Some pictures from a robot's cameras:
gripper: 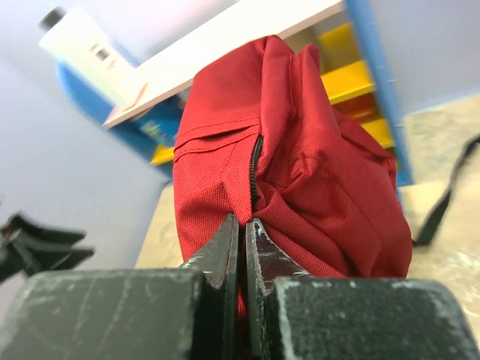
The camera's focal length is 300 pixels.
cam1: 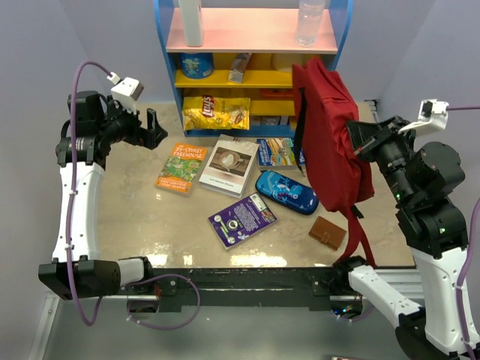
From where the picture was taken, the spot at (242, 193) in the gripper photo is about 134 mm away.
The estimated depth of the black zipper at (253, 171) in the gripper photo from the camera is 139 mm.
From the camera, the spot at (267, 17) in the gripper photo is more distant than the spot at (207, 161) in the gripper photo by 282 mm.
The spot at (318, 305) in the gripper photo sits 31 mm from the camera.
